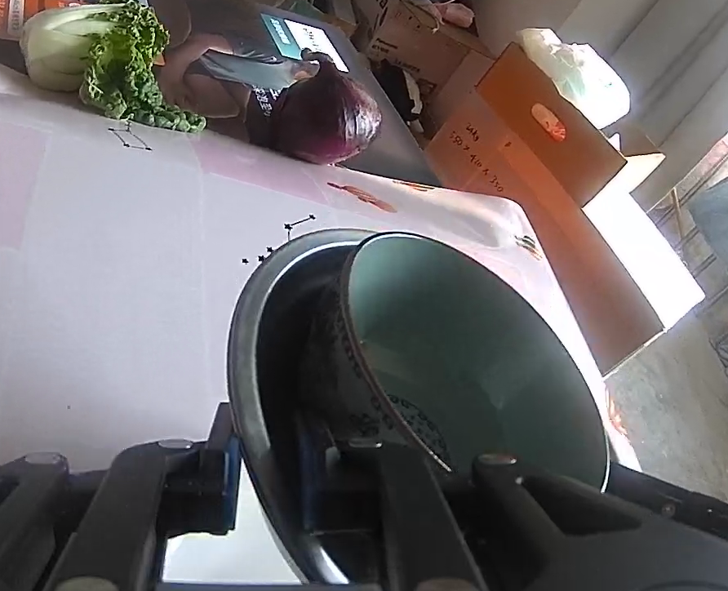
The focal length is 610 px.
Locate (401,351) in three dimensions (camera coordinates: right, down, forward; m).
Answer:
(0.013, 0.019, 0.205)

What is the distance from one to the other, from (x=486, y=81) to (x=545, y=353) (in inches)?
39.42

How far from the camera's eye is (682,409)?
69.82 inches

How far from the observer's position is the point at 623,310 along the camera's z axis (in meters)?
0.968

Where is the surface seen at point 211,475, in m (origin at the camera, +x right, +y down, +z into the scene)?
(-0.025, 0.030, 0.097)

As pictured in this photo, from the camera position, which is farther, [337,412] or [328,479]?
[337,412]

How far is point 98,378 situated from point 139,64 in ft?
0.879

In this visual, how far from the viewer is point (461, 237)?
55.2 cm

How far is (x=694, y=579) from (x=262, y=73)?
63.9cm

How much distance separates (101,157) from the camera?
34.4 cm

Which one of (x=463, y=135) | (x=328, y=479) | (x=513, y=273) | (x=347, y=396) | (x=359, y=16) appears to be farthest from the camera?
(x=359, y=16)

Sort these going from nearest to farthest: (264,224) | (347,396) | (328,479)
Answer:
(328,479)
(347,396)
(264,224)

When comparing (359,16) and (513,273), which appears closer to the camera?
(513,273)

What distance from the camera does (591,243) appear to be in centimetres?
99.9

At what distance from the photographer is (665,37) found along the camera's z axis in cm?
140.0

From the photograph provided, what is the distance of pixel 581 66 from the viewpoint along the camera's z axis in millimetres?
969

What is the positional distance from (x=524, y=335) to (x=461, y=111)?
3.386 feet

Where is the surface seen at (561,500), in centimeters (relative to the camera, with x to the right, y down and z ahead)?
(3.1, 3.1, 8.6)

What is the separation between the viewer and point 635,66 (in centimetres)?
148.2

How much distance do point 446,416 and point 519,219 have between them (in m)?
0.495

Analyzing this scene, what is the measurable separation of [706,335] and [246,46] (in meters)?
2.410

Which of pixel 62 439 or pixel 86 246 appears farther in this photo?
pixel 86 246

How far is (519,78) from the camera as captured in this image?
1.045 metres
